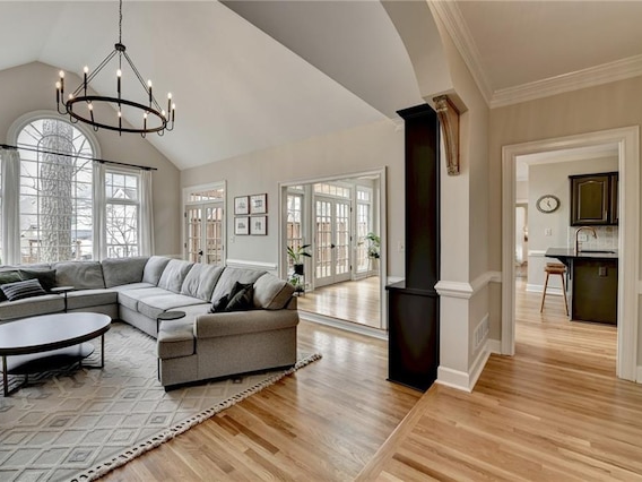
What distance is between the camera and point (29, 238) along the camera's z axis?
530 centimetres

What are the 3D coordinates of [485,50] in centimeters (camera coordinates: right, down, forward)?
(126, -146, 250)

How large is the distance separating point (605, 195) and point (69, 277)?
8701 mm

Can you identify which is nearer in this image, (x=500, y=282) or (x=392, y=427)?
(x=392, y=427)

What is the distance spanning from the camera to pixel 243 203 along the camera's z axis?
229 inches

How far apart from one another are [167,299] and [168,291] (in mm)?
665

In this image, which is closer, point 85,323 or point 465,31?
point 465,31

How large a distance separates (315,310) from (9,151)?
551cm

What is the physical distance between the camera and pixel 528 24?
7.16 ft

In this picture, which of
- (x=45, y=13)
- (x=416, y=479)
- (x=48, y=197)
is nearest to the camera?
(x=416, y=479)

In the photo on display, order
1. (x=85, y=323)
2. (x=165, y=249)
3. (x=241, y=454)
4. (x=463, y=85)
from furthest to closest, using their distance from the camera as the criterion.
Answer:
1. (x=165, y=249)
2. (x=85, y=323)
3. (x=463, y=85)
4. (x=241, y=454)

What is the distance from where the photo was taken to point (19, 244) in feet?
16.6

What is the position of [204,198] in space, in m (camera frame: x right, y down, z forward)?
(-2.57, -0.93, 6.91)

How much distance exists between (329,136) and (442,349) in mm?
3212

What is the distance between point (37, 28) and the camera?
4.34m

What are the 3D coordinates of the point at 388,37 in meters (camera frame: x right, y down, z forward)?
(0.43, -1.30, 2.06)

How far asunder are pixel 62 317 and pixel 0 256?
2907mm

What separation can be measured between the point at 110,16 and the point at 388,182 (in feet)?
14.7

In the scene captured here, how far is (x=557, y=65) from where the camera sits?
2.68 metres

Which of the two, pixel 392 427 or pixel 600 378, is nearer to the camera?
pixel 392 427

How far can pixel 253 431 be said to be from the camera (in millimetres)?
2125

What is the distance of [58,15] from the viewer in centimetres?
426

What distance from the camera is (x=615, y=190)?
542cm
